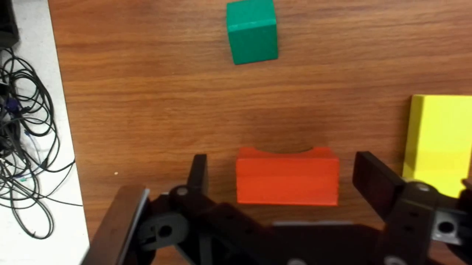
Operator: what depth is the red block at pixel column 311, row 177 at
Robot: 6.4in
